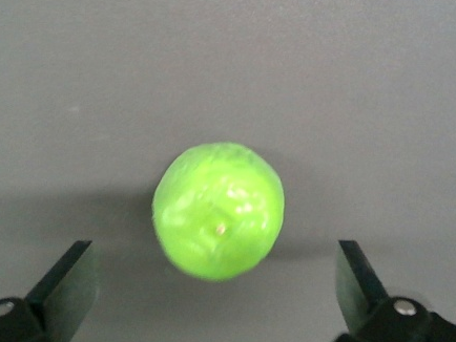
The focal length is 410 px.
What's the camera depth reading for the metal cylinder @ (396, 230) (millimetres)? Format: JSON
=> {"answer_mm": null}
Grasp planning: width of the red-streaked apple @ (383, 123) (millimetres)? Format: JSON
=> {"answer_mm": null}
Can the camera see the apple right now? Format: JSON
=> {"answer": true}
